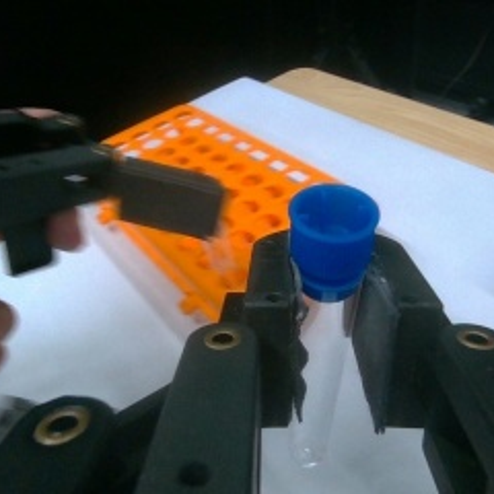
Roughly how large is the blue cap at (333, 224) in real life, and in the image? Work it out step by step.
Real size ≈ 1.9 cm
Endpoints: (333, 184), (333, 299)
Apparent size = 299 − 184 = 115 px
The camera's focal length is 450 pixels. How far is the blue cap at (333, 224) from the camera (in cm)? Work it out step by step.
Distance = focal length × real size ÷ apparent size = 450 × 1.9 ÷ 115 = 7.4 cm
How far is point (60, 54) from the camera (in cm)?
92.6
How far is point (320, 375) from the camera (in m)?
0.091
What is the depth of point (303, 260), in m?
0.070
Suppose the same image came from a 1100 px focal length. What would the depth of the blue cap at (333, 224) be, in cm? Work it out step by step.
Distance = focal length × real size ÷ apparent size = 1100 × 1.9 ÷ 115 = 18.2 cm
